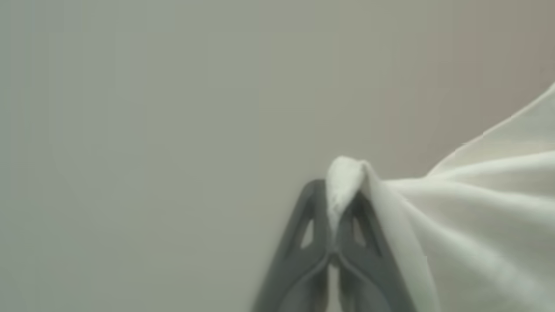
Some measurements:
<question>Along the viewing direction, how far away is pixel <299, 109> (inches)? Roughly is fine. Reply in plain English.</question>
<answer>Pixel <299, 109> sits 11 inches from the camera.</answer>
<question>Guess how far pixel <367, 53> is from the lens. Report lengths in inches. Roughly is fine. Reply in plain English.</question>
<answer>Along the camera's viewing axis, pixel <367, 53> is 11 inches out.</answer>
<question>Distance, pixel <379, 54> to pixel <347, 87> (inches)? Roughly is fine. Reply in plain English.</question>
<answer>The estimated distance from pixel <347, 87> to pixel <379, 54> is 1 inch.</answer>
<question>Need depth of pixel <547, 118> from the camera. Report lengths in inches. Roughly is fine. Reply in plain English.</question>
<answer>The photo places pixel <547, 118> at a depth of 5 inches.</answer>
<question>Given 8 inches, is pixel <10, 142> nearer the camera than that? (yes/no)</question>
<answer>no</answer>
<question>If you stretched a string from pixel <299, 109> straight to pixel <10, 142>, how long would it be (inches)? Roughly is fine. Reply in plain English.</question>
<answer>The estimated distance from pixel <10, 142> to pixel <299, 109> is 8 inches.</answer>
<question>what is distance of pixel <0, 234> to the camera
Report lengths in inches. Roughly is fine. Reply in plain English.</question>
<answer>The depth of pixel <0, 234> is 13 inches.</answer>
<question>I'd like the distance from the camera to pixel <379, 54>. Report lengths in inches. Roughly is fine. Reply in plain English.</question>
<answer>Along the camera's viewing axis, pixel <379, 54> is 11 inches out.</answer>
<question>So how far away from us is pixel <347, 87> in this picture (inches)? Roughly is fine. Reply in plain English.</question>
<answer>The range from the camera to pixel <347, 87> is 11 inches.</answer>
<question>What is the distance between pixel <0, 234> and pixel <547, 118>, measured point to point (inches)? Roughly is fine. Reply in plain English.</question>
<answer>Pixel <0, 234> and pixel <547, 118> are 14 inches apart.</answer>
